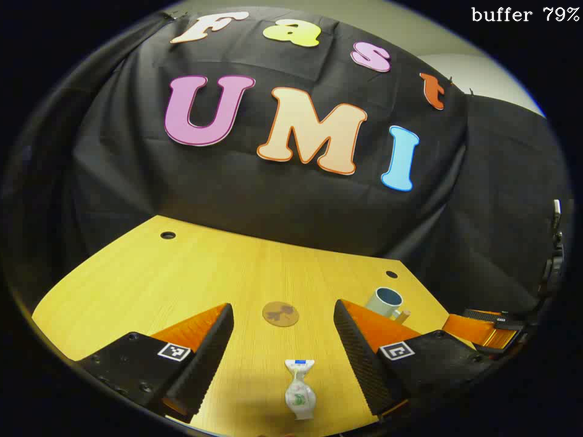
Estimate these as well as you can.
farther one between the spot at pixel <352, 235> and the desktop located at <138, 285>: the spot at pixel <352, 235>
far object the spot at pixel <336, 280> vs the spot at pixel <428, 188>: the spot at pixel <428, 188>
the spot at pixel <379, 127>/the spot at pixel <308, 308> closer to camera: the spot at pixel <308, 308>
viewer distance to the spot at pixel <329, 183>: 60.5 cm
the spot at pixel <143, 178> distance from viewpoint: 51.0 cm
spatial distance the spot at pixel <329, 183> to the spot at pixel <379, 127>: 29.5 cm
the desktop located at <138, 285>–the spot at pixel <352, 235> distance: 66.8 cm
